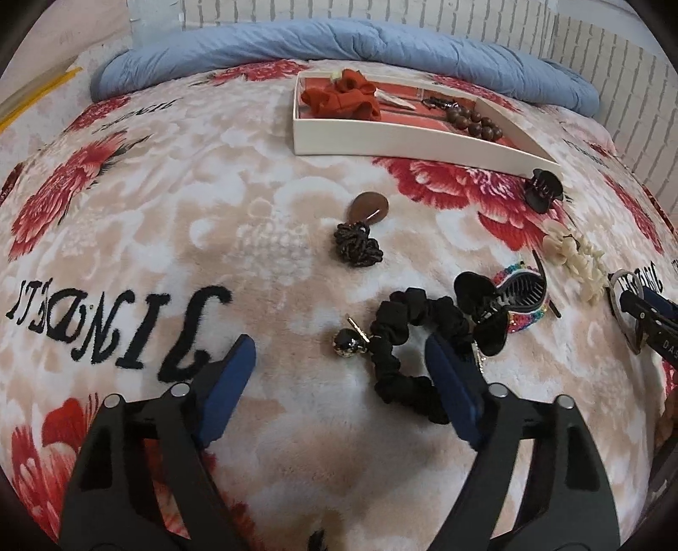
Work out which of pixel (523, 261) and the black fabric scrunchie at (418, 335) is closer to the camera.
The black fabric scrunchie at (418, 335).

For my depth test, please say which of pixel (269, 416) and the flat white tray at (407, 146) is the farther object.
The flat white tray at (407, 146).

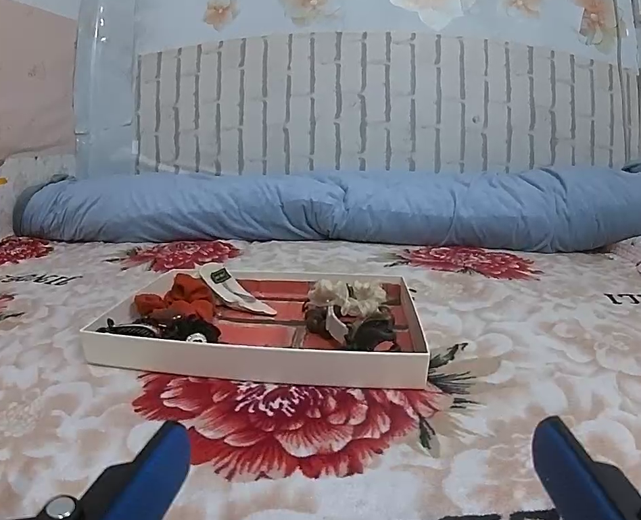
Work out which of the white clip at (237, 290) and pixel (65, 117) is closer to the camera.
The white clip at (237, 290).

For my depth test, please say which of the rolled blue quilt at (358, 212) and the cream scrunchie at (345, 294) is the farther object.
The rolled blue quilt.

